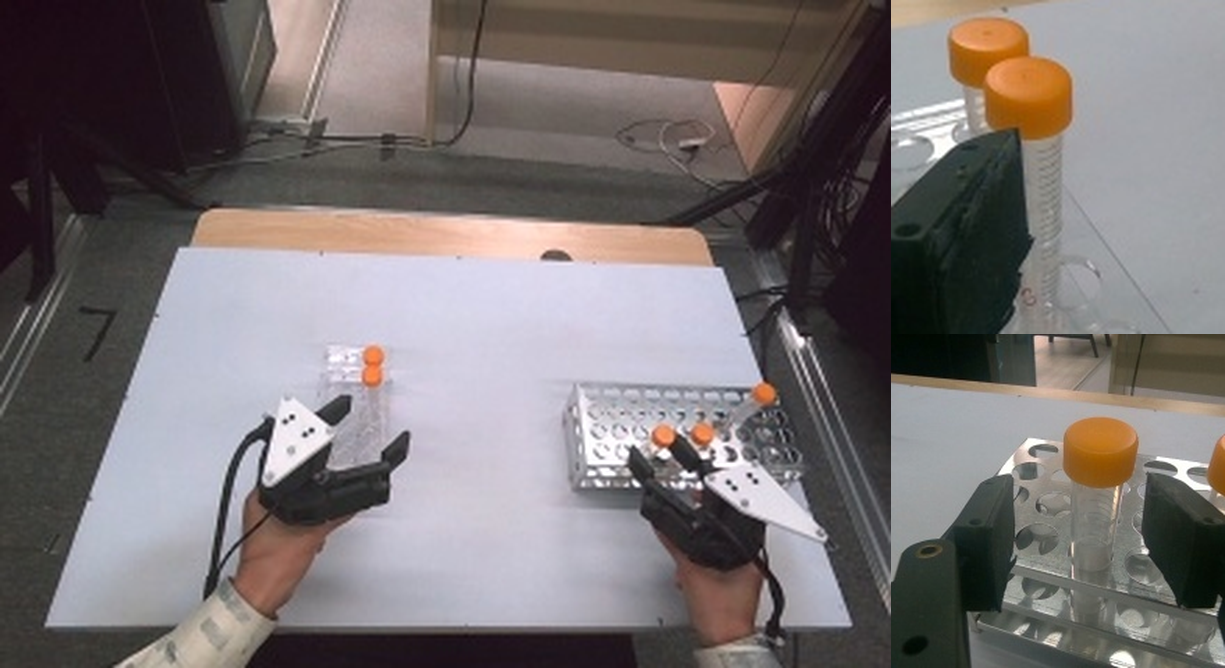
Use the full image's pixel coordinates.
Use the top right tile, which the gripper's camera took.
pixel (x=1129, y=24) camera depth (inches)	17
sensor-to-pixel (x=1216, y=126) distance (inches)	13
camera depth of pixel (x=1073, y=187) (inches)	11
pixel (x=927, y=62) distance from viewpoint (inches)	15
pixel (x=1216, y=126)–pixel (x=1073, y=187) distance (inches)	4
pixel (x=902, y=245) compared to pixel (x=1170, y=103), nearer	pixel (x=902, y=245)
pixel (x=979, y=215) camera depth (inches)	3
